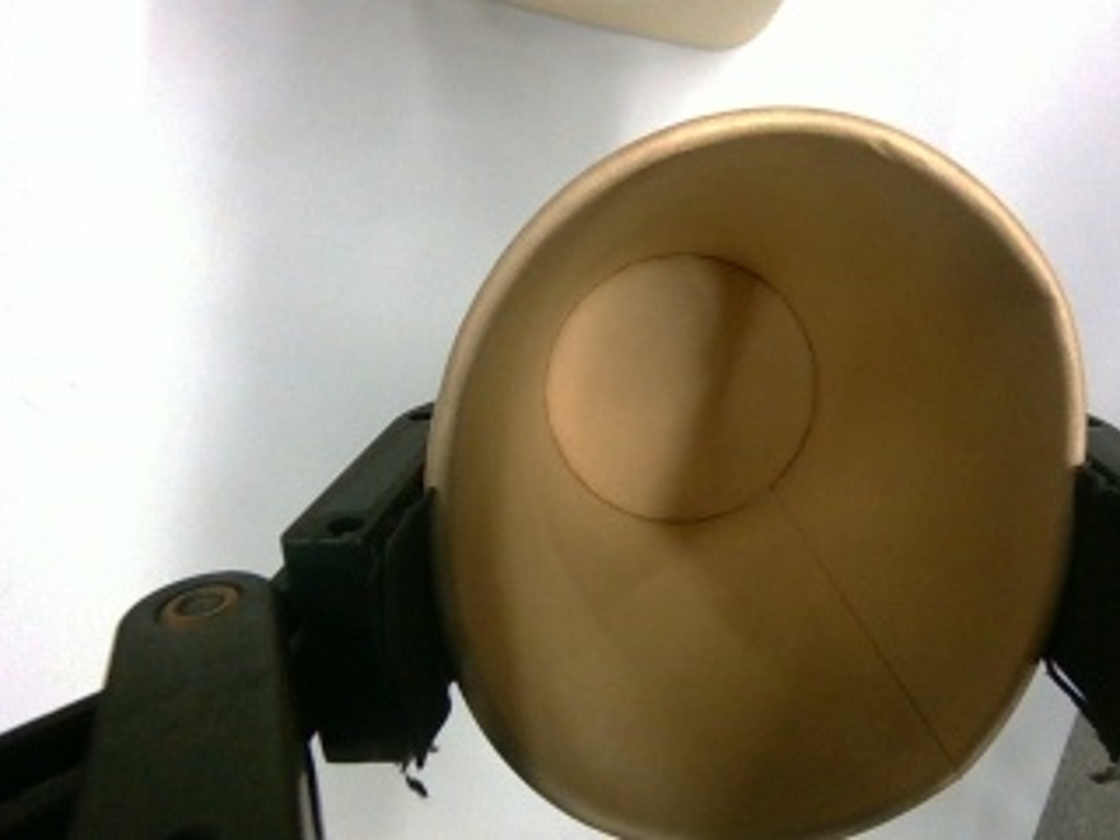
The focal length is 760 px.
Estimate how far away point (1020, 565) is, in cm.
8.5
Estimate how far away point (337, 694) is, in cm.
6.8
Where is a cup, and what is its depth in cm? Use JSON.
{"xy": [754, 474], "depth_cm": 15.6}
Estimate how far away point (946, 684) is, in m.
0.087
